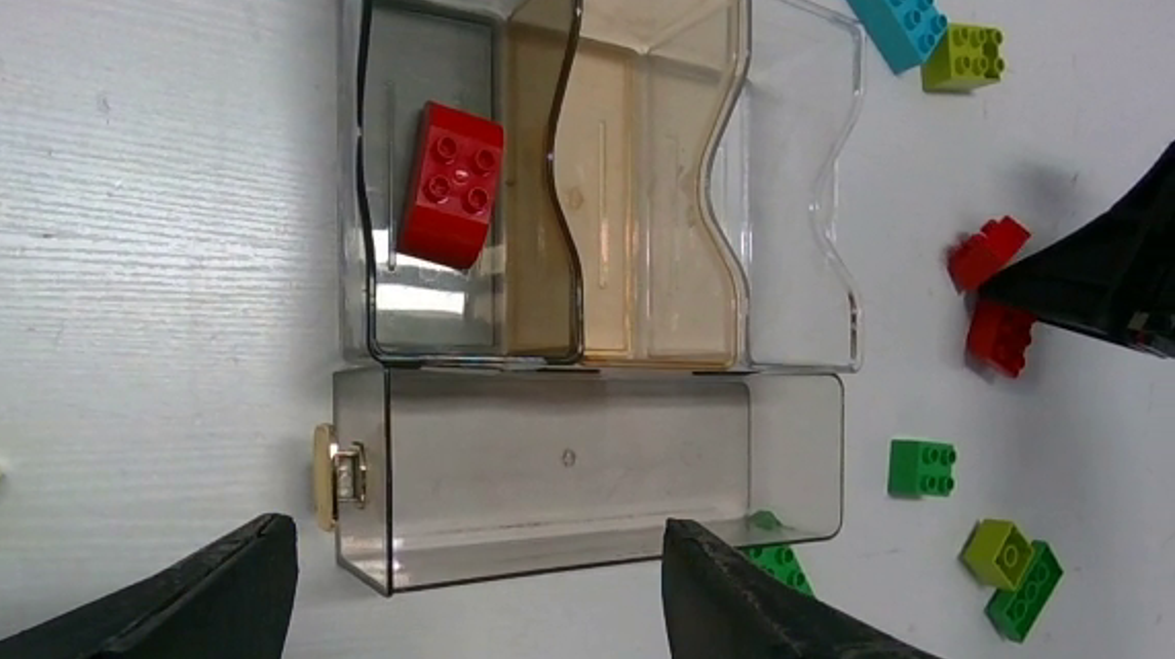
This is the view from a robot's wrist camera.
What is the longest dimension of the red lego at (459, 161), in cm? That's around 6.0 centimeters.
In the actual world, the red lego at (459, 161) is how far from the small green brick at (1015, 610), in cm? approx 46.1 centimeters
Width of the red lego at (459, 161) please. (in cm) Approximately 3.3 centimeters.
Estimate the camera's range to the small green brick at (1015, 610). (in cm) I'd say 52.1 centimeters.
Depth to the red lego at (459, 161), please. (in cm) 32.1 centimeters.
